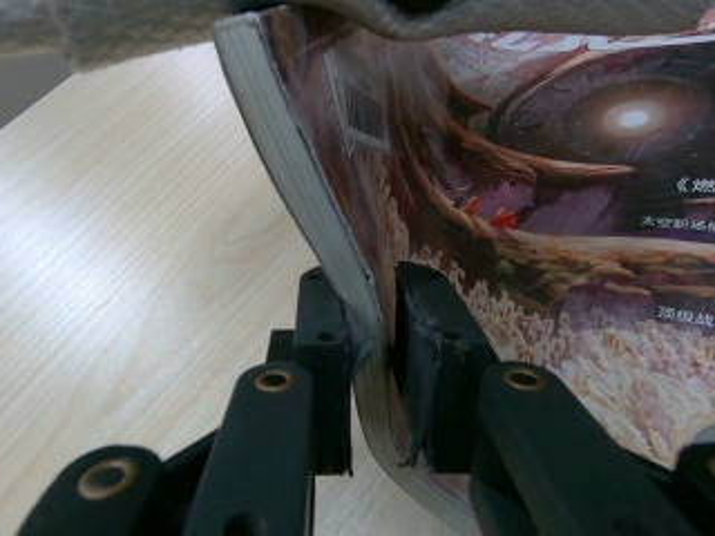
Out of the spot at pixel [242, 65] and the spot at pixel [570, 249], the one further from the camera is the spot at pixel [570, 249].
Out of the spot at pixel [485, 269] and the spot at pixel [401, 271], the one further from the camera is the spot at pixel [485, 269].
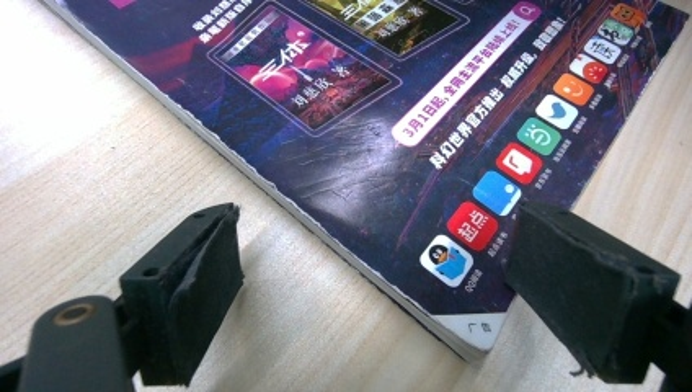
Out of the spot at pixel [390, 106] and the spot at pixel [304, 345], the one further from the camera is the spot at pixel [390, 106].
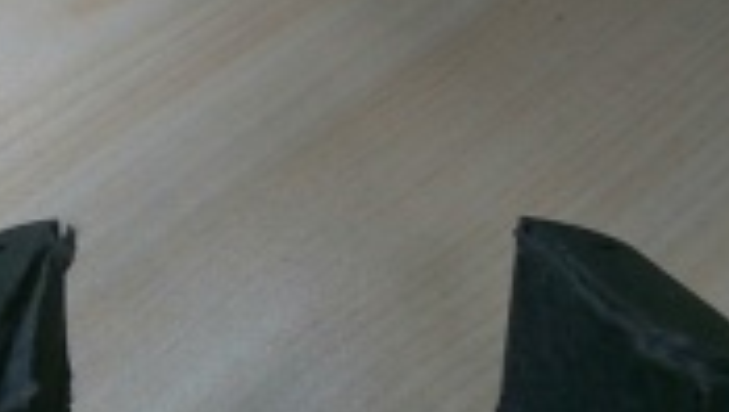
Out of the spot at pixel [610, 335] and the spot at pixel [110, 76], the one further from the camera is the spot at pixel [110, 76].
